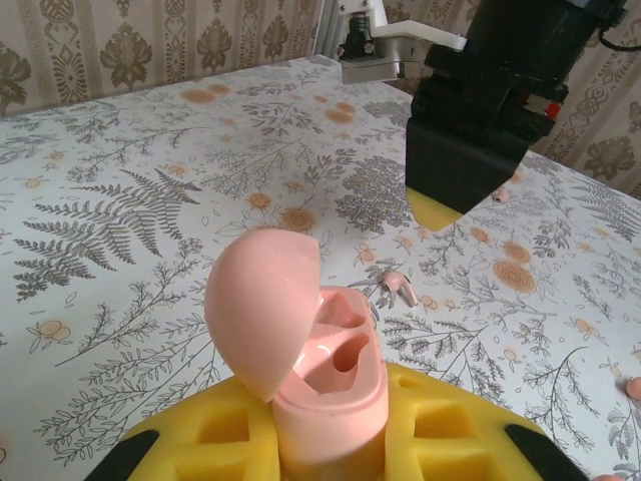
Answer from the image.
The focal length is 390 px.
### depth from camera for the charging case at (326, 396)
Roughly 6.1 cm.

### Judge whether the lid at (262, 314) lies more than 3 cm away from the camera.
Yes.

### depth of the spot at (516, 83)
Roughly 17.1 cm.

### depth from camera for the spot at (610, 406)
Roughly 26.8 cm.

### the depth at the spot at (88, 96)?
Roughly 44.3 cm.

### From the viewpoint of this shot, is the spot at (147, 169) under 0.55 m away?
Yes.

